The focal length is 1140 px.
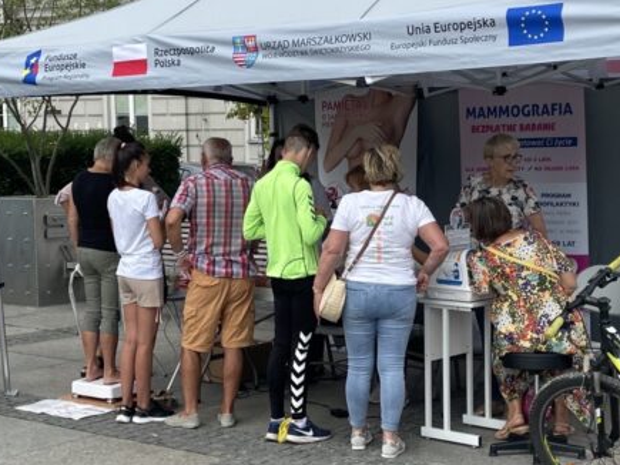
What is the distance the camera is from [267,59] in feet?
20.4

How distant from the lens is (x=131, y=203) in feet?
21.9

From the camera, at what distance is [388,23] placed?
19.0ft

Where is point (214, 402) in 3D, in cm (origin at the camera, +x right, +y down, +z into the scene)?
(-62, 111, 744)

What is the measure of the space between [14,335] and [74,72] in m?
4.16

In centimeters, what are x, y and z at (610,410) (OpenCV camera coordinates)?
(133, 78, 503)

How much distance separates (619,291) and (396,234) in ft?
6.09

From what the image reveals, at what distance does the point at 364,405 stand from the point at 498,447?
2.40ft

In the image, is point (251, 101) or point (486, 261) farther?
point (251, 101)

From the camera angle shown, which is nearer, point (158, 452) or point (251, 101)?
point (158, 452)

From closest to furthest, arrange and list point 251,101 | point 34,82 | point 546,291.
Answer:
point 546,291 → point 34,82 → point 251,101

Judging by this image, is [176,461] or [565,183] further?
[565,183]

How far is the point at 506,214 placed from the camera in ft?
19.4

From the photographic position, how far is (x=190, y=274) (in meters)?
6.61

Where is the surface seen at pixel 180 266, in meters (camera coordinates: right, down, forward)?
(-0.77, 0.20, 6.78)

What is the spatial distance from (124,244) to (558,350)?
8.51 ft

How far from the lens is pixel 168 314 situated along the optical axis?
30.4 feet

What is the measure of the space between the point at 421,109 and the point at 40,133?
27.6ft

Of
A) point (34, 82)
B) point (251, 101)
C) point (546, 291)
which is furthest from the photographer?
point (251, 101)

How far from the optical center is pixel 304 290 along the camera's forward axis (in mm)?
6137

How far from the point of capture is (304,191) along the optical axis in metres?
6.06

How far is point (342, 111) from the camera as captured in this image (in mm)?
8805

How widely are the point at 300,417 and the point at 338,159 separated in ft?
9.95
